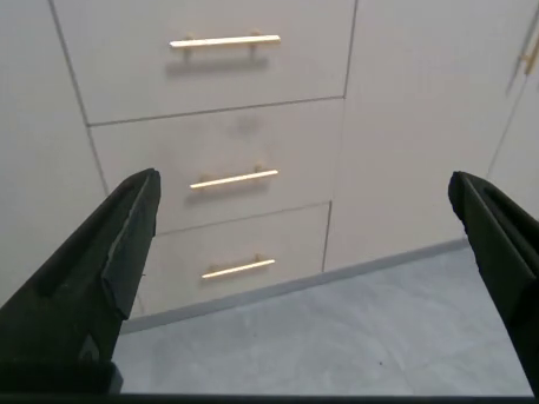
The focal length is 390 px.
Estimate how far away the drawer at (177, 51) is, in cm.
53.1
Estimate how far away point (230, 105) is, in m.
0.574
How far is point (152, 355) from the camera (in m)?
0.807
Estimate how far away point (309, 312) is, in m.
0.899
